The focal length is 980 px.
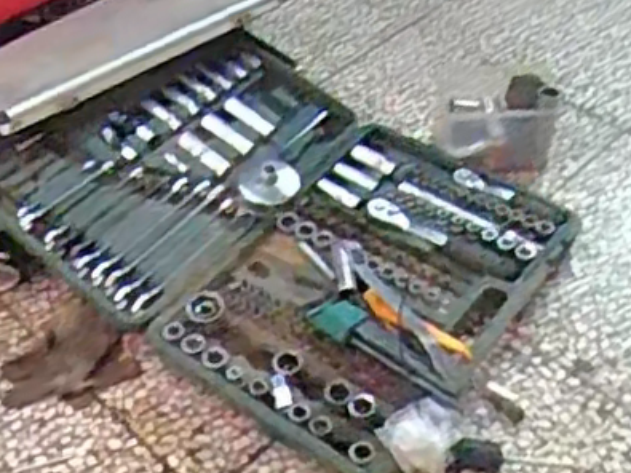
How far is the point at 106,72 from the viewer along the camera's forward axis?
1234mm

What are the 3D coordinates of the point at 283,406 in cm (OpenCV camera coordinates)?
(-3.4, 17.8, 103.6)

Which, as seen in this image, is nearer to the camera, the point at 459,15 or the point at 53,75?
the point at 53,75

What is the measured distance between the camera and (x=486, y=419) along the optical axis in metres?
1.05

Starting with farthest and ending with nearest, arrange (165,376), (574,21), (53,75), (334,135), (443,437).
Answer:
(574,21), (334,135), (53,75), (165,376), (443,437)

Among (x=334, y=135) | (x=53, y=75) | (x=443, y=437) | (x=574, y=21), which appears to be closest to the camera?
(x=443, y=437)

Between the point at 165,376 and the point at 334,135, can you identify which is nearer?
the point at 165,376

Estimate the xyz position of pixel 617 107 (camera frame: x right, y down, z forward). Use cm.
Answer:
(42.5, -18.1, 139.8)

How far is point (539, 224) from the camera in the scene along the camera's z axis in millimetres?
1192

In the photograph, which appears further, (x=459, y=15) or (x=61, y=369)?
(x=459, y=15)

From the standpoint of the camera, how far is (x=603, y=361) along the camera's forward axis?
111.5 cm

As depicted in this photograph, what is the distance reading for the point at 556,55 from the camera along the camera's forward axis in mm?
1486

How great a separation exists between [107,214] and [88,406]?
0.766 ft

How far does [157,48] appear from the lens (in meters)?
1.27

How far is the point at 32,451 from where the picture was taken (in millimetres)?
1050

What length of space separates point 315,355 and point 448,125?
39.4cm

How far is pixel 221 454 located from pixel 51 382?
216 mm

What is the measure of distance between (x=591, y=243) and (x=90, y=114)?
644 mm

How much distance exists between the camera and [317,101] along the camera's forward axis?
53.59 inches

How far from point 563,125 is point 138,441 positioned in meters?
0.72

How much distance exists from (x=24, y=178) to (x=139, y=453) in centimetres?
37.1

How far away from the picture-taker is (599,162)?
52.11 inches

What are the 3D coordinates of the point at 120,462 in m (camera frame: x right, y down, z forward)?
(-0.206, 0.239, 1.040)
